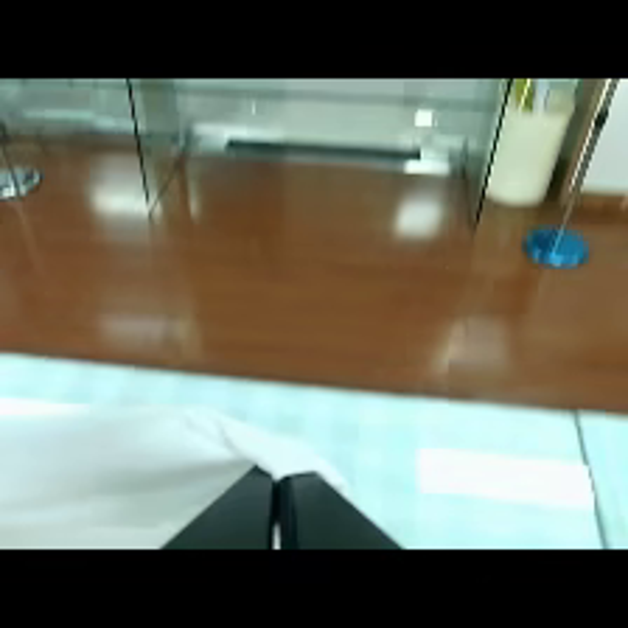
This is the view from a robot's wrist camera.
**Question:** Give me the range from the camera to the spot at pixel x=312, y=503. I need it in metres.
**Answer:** 0.156 m.

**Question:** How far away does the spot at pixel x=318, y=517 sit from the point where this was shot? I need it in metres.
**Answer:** 0.147 m.

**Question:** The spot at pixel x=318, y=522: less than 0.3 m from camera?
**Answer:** Yes.

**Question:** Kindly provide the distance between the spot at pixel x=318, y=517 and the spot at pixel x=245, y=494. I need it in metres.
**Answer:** 0.022 m.

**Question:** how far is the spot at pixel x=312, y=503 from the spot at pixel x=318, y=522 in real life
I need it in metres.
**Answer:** 0.012 m.

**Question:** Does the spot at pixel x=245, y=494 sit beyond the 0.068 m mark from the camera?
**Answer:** Yes.

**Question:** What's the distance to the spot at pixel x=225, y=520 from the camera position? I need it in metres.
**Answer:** 0.144 m.

